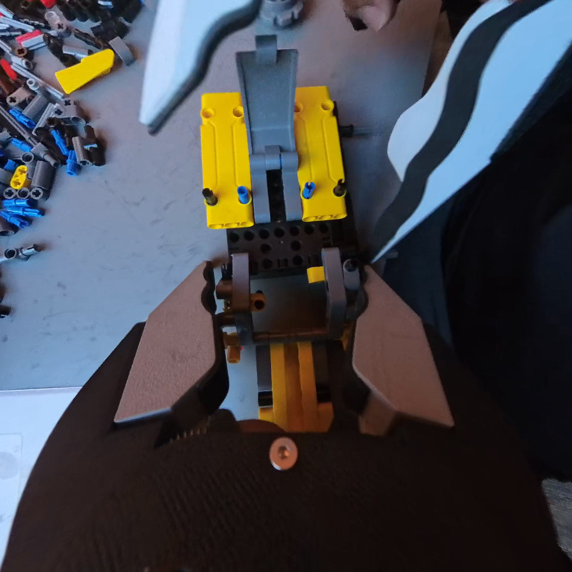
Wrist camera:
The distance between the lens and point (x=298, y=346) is 13.2 cm.
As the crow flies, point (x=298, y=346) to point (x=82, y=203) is 16.2 cm.
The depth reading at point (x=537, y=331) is 17.4 cm.
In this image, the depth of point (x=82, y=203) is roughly 15.2 cm.
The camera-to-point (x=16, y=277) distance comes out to 14.6 cm.
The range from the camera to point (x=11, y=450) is 13.5 cm.
